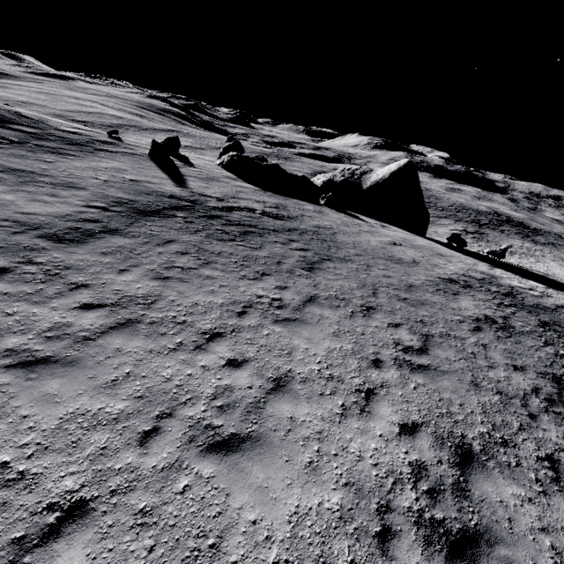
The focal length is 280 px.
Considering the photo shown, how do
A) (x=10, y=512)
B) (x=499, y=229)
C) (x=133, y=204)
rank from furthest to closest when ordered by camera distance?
(x=499, y=229)
(x=133, y=204)
(x=10, y=512)

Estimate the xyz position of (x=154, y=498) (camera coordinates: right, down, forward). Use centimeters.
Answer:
(-187, 317, 413)

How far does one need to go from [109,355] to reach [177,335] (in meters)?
1.50

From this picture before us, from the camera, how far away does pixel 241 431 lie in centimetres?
530

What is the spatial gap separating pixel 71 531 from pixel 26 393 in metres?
2.63

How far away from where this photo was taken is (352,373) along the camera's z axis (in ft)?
24.0

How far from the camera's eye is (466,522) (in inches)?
189

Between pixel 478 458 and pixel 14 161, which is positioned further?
pixel 14 161

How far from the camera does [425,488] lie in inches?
202

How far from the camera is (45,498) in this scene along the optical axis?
387 cm

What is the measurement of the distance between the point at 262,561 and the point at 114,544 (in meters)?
1.94

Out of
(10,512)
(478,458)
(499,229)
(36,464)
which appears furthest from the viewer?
(499,229)

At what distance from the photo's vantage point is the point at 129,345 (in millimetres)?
6500

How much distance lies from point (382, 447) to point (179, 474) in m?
3.86

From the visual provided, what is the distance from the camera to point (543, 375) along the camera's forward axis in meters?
9.12

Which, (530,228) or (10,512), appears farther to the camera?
(530,228)

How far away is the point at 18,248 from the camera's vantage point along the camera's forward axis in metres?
8.80

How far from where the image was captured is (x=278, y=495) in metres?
4.52

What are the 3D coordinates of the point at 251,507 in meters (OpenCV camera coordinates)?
(-0.46, 3.43, 4.30)

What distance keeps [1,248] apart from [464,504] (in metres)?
13.3

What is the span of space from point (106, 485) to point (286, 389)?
3.54 metres

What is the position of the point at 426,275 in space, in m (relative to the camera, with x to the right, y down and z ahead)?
(7.45, -0.34, 14.59)

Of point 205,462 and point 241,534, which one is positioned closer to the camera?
point 241,534
